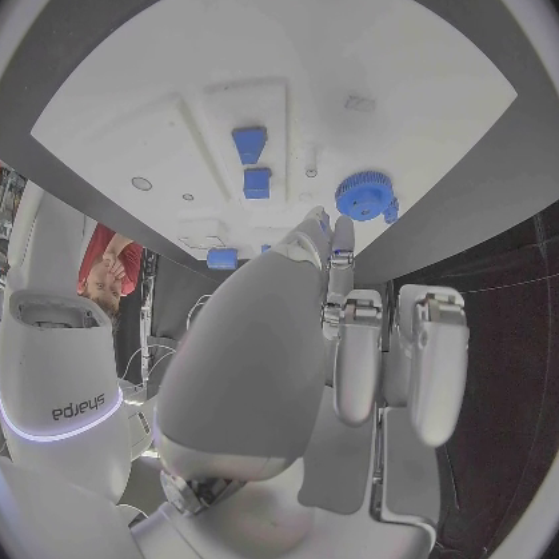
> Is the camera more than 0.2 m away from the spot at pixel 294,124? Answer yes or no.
no
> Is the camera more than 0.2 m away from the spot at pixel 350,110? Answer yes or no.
no
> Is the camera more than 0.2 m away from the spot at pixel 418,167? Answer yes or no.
no
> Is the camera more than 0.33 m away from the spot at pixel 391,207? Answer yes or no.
no
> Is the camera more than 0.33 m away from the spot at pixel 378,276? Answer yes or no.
yes
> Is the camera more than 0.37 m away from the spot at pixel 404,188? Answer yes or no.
no
